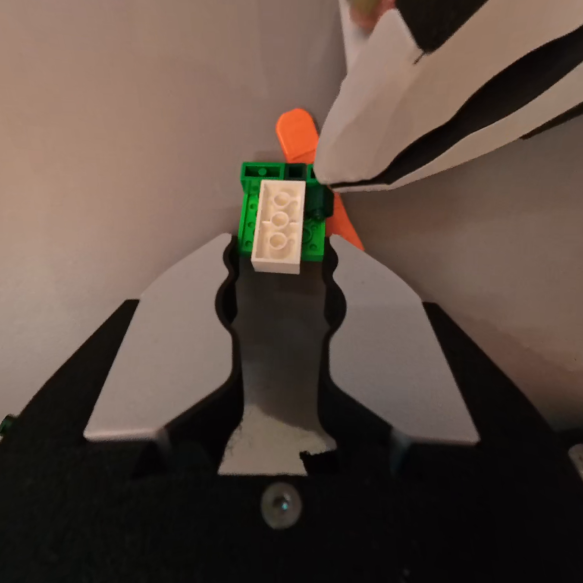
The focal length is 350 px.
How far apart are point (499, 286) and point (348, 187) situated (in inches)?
4.55

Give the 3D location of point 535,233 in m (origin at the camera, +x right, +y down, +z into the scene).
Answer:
(0.123, -0.030, 0.179)

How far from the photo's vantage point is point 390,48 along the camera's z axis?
6.8 cm

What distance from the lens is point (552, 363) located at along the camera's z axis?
20.8cm

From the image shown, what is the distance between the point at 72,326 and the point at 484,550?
0.150m

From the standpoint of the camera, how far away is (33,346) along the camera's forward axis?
0.141 m

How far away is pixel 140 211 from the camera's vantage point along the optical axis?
13.4cm

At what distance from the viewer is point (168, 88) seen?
0.123 metres

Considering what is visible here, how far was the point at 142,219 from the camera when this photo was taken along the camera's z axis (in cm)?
13.5

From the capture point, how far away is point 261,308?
0.520 feet

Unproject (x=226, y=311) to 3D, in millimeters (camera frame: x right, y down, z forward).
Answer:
(-20, 6, 105)

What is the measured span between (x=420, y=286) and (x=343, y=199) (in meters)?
0.059

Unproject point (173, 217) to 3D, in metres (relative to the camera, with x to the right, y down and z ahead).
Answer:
(-0.048, -0.031, 0.138)

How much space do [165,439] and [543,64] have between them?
0.378 feet

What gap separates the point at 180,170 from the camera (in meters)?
0.133

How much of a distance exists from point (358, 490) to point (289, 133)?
0.122 meters

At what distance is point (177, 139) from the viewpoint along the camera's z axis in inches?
5.08
